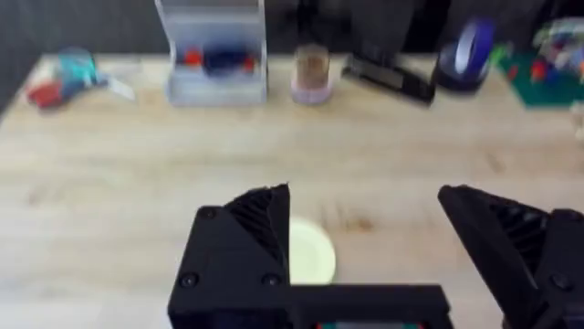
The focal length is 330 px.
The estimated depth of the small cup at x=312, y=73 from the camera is 584 millimetres.
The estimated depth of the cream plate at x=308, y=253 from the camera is 447 millimetres.
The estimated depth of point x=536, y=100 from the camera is 628 millimetres.
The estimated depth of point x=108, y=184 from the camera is 510 millimetres.
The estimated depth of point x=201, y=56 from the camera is 639 millimetres.
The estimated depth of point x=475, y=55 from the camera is 566 millimetres.
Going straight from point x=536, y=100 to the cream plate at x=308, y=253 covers 534 millimetres.
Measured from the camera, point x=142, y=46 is 1260 millimetres away.
